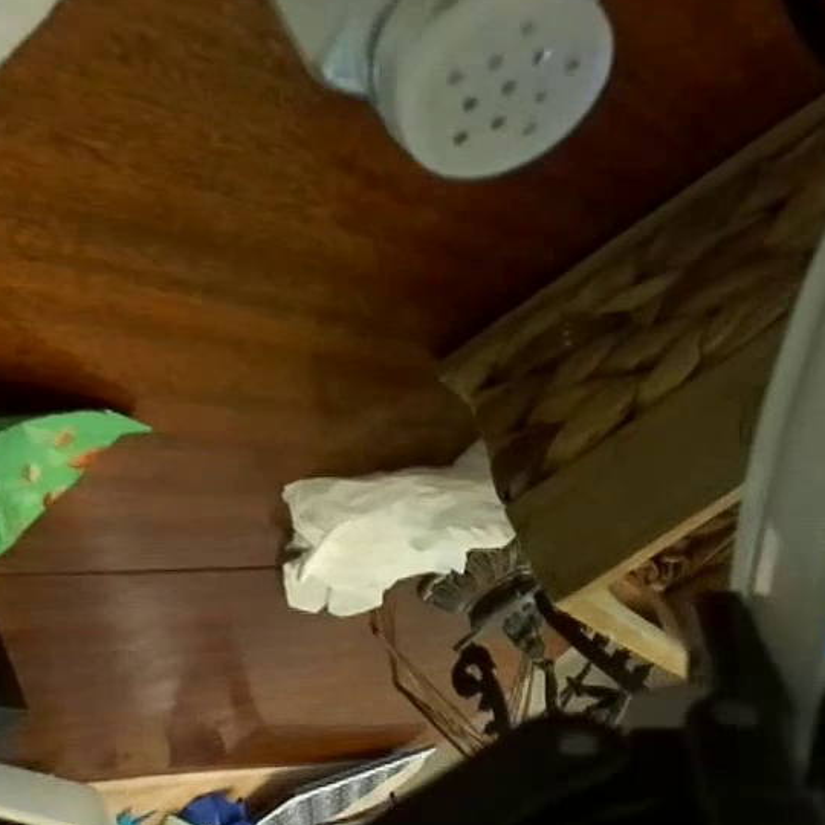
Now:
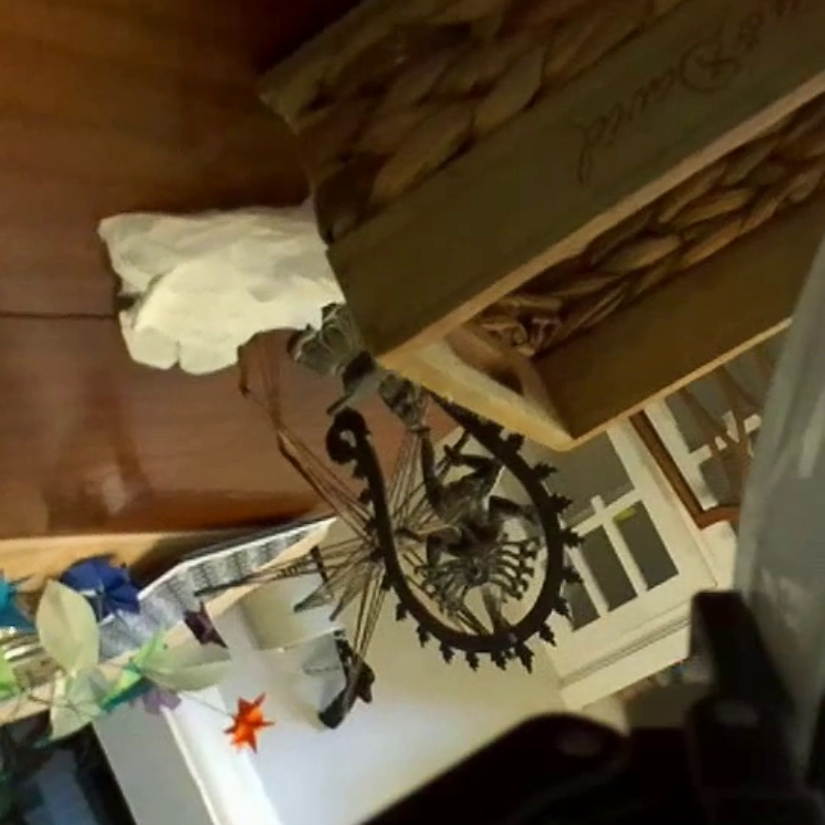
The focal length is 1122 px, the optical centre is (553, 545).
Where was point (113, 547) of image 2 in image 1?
[231, 782]
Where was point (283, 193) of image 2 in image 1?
[438, 455]
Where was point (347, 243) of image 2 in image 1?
[524, 501]
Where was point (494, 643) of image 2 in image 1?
out of view
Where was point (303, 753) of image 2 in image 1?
out of view
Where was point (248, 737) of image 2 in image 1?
out of view
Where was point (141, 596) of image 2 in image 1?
out of view
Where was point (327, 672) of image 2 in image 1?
out of view
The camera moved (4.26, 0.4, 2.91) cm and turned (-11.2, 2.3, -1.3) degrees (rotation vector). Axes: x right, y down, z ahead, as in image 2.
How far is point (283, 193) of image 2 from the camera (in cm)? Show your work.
In image 1: (438, 455)
Lens distortion: small
With the camera's turn undone = (438, 455) rotated by (11.2, -2.3, 1.3) degrees = (392, 223)
Disparity in x = 392 − 283 = 109 px
Pixels from centre = 392 − 553 = -161 px
Depth = (focal length × move right − pixels from centre × move ahead) ÷ disparity = (1122 × 4.26 − (-161) × 2.91) ÷ 109 = (4779.72 − (-468.51)) ÷ 109 = 5248.23 ÷ 109 = 48.1 cm
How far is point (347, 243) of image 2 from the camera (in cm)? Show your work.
In image 1: (524, 501)
Lens distortion: small
With the camera's turn undone = (524, 501) rotated by (11.2, -2.3, 1.3) degrees = (481, 275)
Disparity in x = 481 − 347 = 134 px
Pixels from centre = 481 − 553 = -72 px
Depth = (focal length × move right − pixels from centre × move ahead) ÷ disparity = (1122 × 4.26 − (-72) × 2.91) ÷ 134 = (4779.72 − (-209.52)) ÷ 134 = 4989.24 ÷ 134 = 37.2 cm
